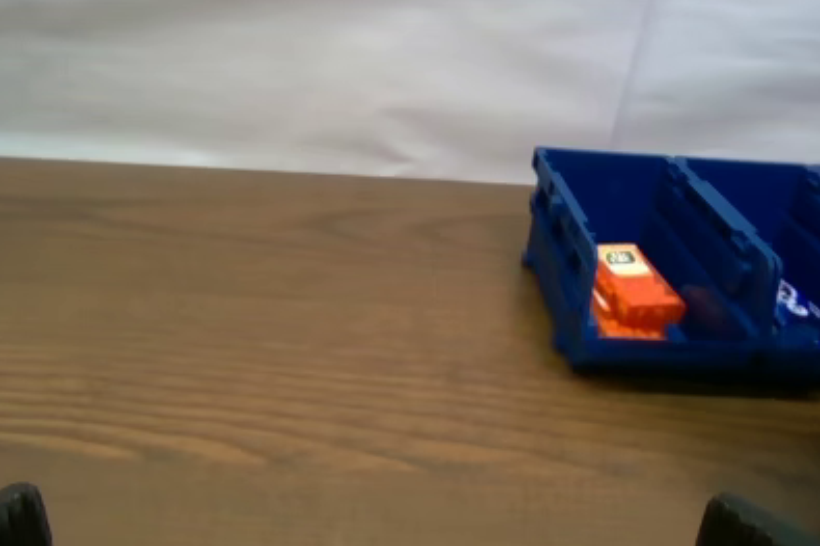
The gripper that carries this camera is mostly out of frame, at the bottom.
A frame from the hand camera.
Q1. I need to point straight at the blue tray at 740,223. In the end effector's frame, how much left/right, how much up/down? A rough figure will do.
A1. 20 cm to the right and 7 cm down

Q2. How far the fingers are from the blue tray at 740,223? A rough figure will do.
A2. Approximately 37 cm

